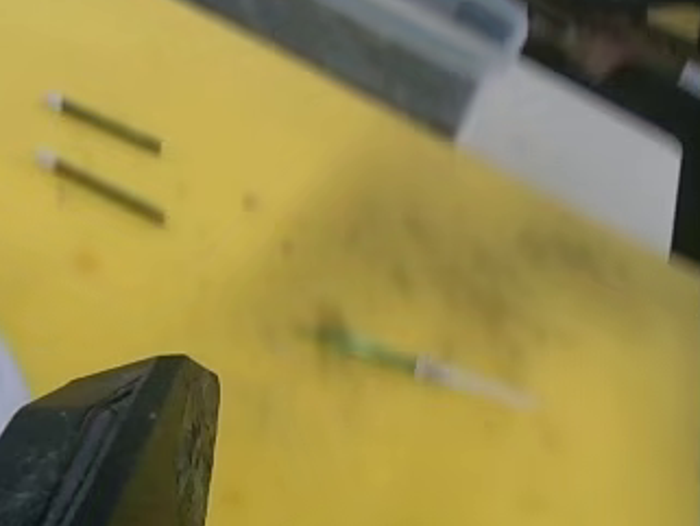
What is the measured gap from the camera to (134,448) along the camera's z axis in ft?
0.24

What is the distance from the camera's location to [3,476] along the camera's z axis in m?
0.07

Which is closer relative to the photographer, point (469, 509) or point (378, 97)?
point (469, 509)

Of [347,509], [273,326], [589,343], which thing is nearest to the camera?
[347,509]

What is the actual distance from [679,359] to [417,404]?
0.14 metres

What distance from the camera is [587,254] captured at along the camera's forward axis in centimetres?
37.9

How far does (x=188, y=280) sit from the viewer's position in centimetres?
26.2

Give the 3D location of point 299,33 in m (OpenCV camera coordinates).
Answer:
(-0.024, -0.115, 0.443)

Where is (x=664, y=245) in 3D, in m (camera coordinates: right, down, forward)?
(0.168, -0.009, 0.447)

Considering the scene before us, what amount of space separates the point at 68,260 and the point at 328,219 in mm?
102

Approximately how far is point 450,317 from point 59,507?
0.24 m

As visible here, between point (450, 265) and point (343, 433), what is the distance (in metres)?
0.11

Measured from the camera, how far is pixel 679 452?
0.28 meters

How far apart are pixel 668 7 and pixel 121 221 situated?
0.561ft

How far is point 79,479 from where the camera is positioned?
6.8 centimetres

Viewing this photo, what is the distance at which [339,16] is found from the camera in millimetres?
431

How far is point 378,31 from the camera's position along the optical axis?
428mm

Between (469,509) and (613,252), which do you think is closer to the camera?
(469,509)

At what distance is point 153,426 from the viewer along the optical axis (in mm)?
76

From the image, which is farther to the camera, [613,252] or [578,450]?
[613,252]

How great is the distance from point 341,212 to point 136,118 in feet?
0.27

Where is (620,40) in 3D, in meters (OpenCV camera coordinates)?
(0.073, -0.060, 0.230)

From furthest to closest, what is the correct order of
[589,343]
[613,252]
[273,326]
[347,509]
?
[613,252] > [589,343] > [273,326] > [347,509]
